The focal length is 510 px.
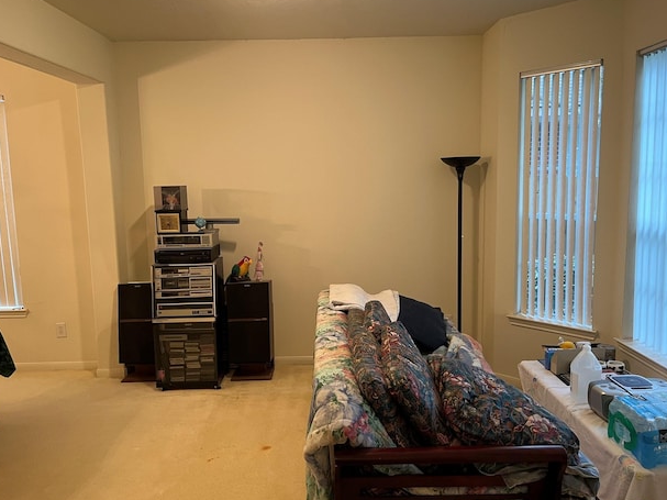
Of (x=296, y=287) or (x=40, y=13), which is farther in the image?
(x=296, y=287)

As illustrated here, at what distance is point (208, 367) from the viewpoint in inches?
147

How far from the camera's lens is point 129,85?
13.2 ft

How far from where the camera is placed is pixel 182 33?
377cm

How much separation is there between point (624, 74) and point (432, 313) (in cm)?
184

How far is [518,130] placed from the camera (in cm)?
358

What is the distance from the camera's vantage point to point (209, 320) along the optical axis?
12.0 ft

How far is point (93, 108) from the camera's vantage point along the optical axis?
150 inches

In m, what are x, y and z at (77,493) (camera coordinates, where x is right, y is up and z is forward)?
(-1.24, -1.18, 2.50)

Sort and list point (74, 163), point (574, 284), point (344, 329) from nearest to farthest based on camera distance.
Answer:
point (344, 329)
point (574, 284)
point (74, 163)

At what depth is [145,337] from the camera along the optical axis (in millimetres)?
3860

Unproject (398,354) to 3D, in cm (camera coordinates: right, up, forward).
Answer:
(24, -38, 188)

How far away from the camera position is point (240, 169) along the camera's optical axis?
13.4ft

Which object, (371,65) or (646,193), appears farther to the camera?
(371,65)

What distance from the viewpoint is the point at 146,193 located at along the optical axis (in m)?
4.13

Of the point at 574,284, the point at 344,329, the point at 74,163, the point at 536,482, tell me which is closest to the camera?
the point at 536,482

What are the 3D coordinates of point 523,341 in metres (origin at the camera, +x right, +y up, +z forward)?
(1.36, -0.65, 3.68)

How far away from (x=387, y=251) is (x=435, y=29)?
1706mm

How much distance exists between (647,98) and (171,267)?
3170 mm

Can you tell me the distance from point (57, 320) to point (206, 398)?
155 cm

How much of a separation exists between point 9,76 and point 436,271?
3.66 metres

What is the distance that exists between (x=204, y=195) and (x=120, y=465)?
82.8 inches

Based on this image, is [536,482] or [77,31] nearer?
[536,482]
